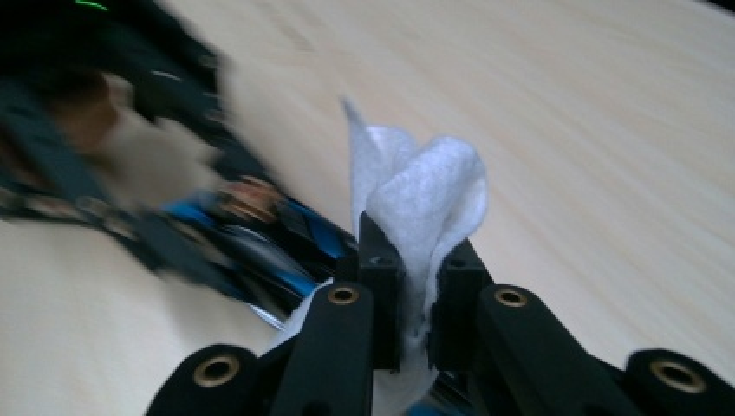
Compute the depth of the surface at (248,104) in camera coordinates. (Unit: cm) Around 25.7 cm.
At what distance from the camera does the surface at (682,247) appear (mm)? Its depth is about 194 mm.
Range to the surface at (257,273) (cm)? It's roughly 14.0 cm from the lens.
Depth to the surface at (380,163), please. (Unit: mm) I'd estimate 111 mm.
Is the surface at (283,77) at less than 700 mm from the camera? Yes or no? Yes
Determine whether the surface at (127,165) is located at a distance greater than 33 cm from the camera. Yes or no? No
